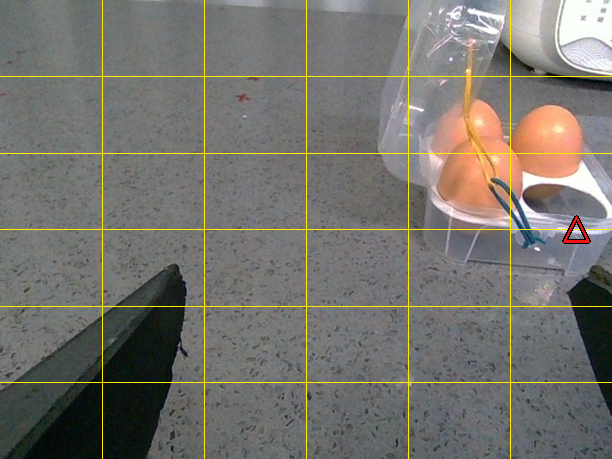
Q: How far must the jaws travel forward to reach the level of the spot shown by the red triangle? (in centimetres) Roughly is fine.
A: Around 11 cm
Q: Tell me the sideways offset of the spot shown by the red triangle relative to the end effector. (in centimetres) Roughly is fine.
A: Right 11 cm
